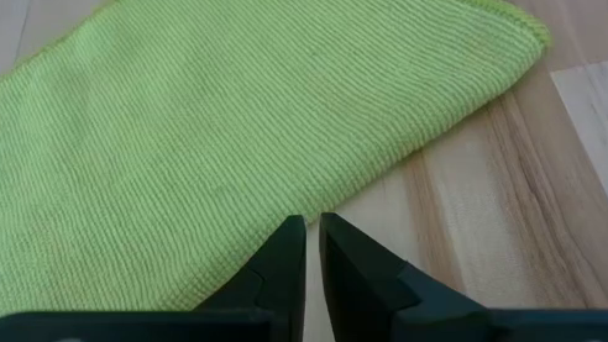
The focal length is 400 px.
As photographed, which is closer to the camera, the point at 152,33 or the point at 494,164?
the point at 494,164

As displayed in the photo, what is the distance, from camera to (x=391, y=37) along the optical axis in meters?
0.149

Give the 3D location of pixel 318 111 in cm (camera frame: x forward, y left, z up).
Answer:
(14.6, -0.5, 2.2)

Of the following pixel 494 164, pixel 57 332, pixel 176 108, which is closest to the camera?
pixel 57 332

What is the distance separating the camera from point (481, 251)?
4.69 inches

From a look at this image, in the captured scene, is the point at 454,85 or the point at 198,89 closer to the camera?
the point at 454,85

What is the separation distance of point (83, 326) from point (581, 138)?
0.462 feet

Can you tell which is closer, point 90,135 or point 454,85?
point 454,85

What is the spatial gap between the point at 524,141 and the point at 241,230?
0.094 meters

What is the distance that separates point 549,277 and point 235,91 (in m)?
0.118

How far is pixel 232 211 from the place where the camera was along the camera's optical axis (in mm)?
138

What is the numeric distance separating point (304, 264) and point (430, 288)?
0.99 inches

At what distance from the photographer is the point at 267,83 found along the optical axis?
154 mm

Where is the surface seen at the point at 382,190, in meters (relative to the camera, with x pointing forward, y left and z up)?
(0.131, -0.025, -0.006)

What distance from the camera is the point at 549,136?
5.07 inches

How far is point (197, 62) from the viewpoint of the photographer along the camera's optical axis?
16.4 centimetres

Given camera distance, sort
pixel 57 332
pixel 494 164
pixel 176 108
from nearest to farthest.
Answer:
pixel 57 332 < pixel 494 164 < pixel 176 108

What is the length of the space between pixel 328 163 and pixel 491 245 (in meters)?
0.054

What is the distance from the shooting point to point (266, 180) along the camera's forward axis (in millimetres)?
138

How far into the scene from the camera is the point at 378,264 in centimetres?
7.5

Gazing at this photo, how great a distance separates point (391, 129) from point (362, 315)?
0.081 meters

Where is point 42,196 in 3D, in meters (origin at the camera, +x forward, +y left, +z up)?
(0.151, 0.104, -0.010)

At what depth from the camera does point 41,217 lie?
14.7 cm
